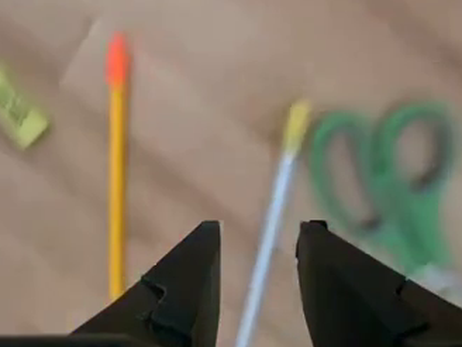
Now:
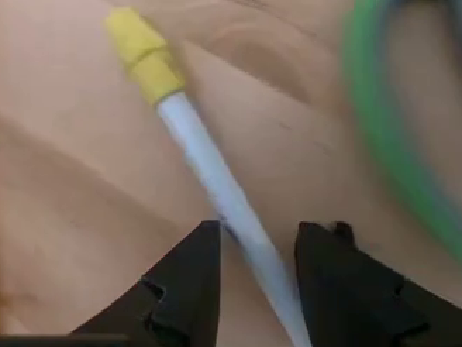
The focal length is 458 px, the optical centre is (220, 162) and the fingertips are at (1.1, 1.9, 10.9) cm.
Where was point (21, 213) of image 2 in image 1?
[143, 193]
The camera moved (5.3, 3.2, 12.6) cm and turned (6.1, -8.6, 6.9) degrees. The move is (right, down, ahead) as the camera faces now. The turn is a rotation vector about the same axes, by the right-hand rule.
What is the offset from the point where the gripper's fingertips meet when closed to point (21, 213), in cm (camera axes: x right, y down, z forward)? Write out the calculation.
In image 1: (143, 193)
Lens distortion: small
With the camera's turn undone = (143, 193) rotated by (-6.1, 8.6, -6.9) degrees = (219, 247)
Disparity in x = 219 − 21 = 198 px
Pixels from centre = 219 − 220 = -1 px
Depth = (focal length × move right − pixels from centre × move ahead) ÷ disparity = (458 × 5.3 − (-1) × 12.6) ÷ 198 = (2427.4 − (-12.6)) ÷ 198 = 2440 ÷ 198 = 12.3 cm
Right of the camera = (x − centre x) × depth ÷ focal length = (21 − 220) × 12.3 ÷ 458 = -5.3 cm
Down from the camera = (y − centre y) × depth ÷ focal length = (213 − 162) × 12.3 ÷ 458 = 1.4 cm
Offset = (right, down, depth) − fingertips = (-5.3, 1.4, 12.3) − (1.1, 1.9, 10.9) = (-6.4, -0.5, 1.4) cm
Between the fingers? no
